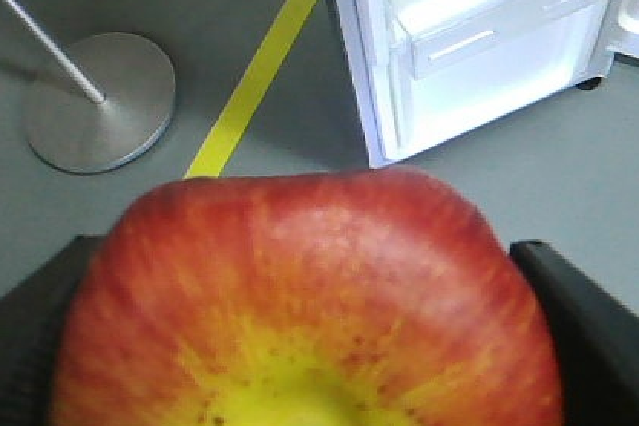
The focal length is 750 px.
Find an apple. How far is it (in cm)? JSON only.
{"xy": [307, 334], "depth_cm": 8.9}
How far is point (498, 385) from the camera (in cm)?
8.8
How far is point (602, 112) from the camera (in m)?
1.203
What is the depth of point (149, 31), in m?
1.437
